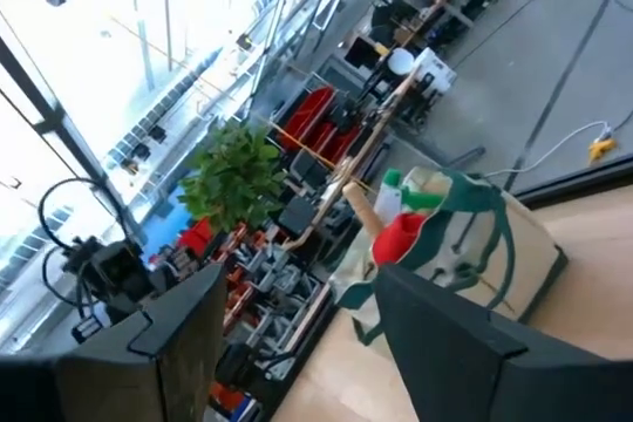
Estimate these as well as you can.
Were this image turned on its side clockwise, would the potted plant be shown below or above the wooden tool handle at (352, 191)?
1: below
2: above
2
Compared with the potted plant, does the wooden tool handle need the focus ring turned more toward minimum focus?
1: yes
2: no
1
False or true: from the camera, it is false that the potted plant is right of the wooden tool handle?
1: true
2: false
1
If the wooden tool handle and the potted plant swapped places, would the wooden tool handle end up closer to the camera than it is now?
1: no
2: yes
1
